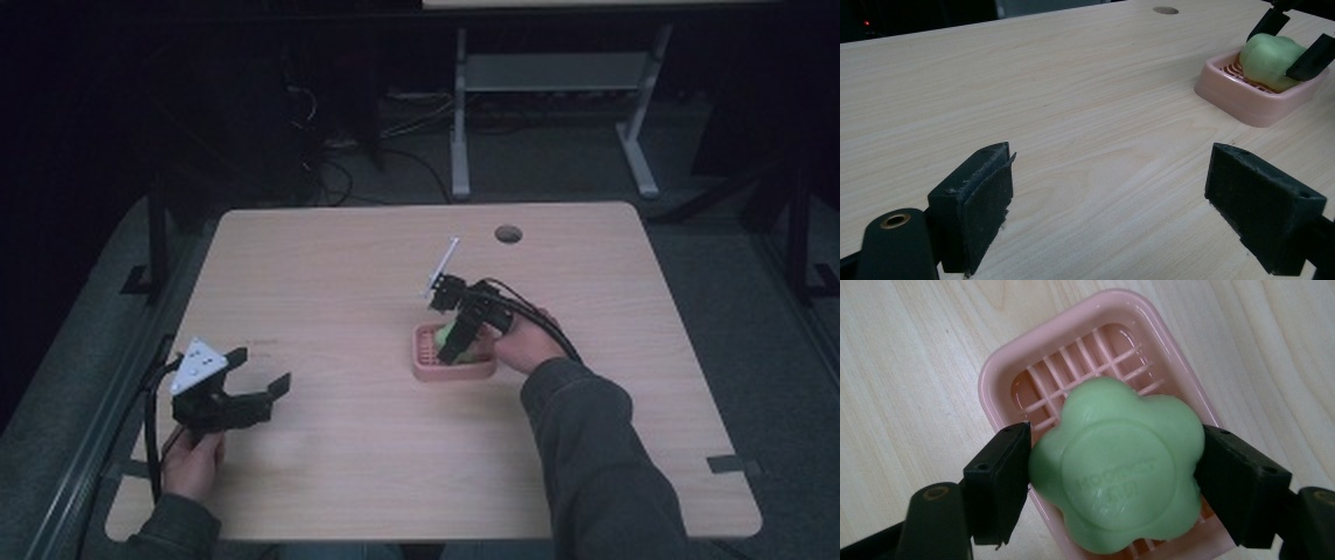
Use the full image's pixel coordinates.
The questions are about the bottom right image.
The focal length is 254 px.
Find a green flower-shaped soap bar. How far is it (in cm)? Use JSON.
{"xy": [1118, 475], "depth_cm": 8.3}
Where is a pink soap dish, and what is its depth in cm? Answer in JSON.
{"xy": [1009, 367], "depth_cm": 10.7}
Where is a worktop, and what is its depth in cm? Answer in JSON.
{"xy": [910, 355], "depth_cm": 14.0}
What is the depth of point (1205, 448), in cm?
8.6
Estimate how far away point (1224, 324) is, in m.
0.134
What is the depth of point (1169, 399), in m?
0.077
